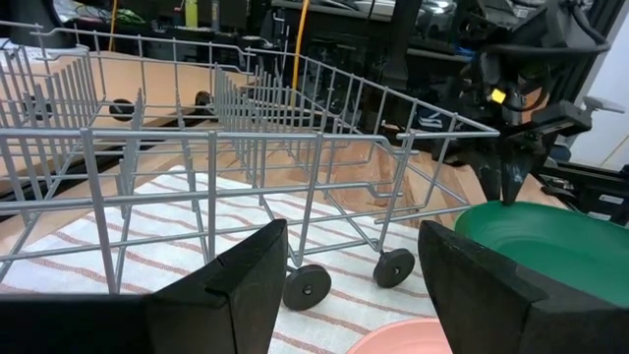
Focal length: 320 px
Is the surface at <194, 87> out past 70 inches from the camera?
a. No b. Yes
a.

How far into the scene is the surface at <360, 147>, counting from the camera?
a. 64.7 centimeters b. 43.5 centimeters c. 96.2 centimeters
a.

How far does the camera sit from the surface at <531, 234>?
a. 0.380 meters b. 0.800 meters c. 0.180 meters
a.

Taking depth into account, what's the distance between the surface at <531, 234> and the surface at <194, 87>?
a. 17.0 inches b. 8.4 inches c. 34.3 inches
c.

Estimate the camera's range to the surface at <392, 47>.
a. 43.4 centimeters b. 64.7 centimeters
b.

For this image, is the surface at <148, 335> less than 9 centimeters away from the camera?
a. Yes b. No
a.

